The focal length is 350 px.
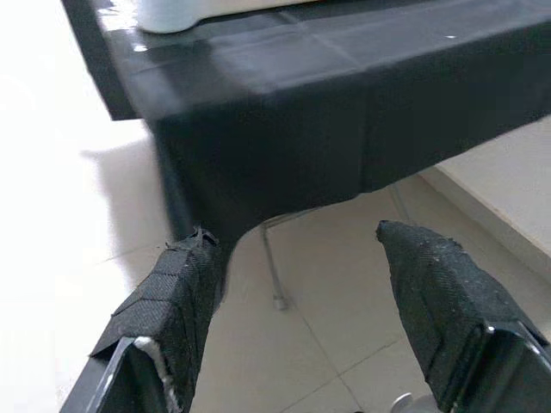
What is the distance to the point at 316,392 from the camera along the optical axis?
78.7 cm

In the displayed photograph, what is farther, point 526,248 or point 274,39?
point 526,248

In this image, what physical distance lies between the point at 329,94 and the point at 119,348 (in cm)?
25.2

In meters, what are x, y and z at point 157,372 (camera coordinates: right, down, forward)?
(-0.022, 0.030, 0.064)

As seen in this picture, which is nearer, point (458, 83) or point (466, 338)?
point (466, 338)

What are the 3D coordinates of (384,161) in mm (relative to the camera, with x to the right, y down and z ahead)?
(107, -46, 356)

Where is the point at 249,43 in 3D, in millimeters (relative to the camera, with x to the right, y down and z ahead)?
(-26, -140, 299)

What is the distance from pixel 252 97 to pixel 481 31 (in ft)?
0.781

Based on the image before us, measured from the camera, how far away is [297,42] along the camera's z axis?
0.987 feet

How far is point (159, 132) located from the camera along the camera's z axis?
0.229m

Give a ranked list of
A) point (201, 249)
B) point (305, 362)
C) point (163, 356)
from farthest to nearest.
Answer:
point (305, 362), point (201, 249), point (163, 356)

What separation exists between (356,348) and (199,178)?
74.1 centimetres

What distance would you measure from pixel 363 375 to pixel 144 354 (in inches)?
34.18

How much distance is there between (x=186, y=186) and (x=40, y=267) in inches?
37.89

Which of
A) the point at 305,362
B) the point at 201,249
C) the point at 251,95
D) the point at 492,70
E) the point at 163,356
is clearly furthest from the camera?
the point at 305,362

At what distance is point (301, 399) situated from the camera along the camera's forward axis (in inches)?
30.56

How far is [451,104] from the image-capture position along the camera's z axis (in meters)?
0.346

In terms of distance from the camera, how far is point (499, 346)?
6.0cm

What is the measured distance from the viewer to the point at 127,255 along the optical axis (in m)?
1.019

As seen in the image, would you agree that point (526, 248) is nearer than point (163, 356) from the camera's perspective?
No

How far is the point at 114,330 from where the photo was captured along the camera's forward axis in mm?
63

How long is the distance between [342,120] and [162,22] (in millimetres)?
172

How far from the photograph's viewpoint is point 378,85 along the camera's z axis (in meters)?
0.292
